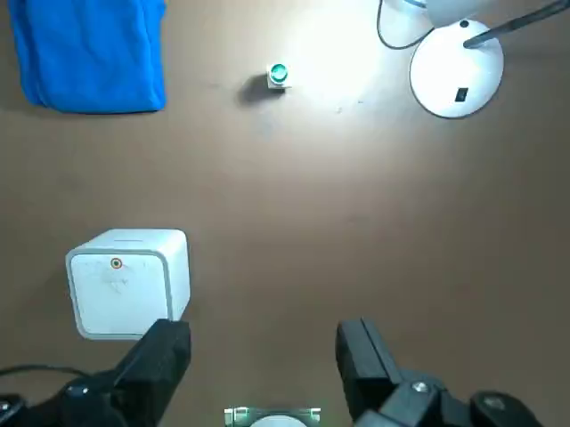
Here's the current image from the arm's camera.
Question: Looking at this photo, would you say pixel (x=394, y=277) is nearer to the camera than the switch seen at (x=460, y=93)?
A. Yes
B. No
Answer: B. No

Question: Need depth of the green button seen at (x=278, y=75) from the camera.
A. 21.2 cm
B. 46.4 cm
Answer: B. 46.4 cm

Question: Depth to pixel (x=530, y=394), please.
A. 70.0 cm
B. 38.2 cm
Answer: A. 70.0 cm

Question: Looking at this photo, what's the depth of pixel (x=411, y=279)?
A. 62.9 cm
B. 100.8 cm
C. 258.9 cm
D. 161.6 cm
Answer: A. 62.9 cm

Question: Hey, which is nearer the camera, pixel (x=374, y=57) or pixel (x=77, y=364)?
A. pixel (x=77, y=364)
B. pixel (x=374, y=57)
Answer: B. pixel (x=374, y=57)

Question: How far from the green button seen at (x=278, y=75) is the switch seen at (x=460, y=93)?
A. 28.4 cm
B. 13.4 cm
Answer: A. 28.4 cm

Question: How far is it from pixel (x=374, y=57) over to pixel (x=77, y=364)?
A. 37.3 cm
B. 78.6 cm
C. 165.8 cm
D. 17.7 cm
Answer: B. 78.6 cm

